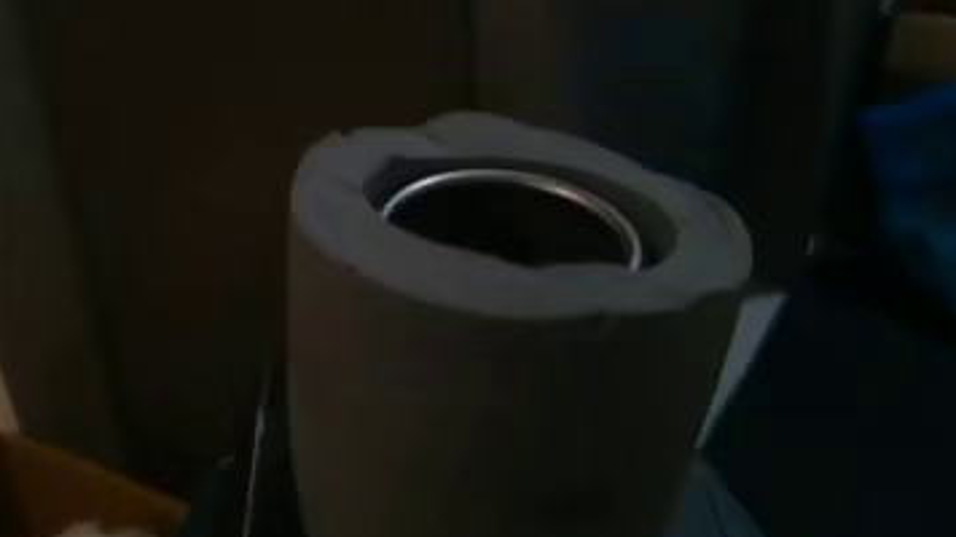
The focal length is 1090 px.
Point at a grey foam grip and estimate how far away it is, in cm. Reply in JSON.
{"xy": [492, 414], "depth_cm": 5.8}
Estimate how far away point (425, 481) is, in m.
0.060
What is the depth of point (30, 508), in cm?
94.5
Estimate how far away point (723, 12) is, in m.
0.939
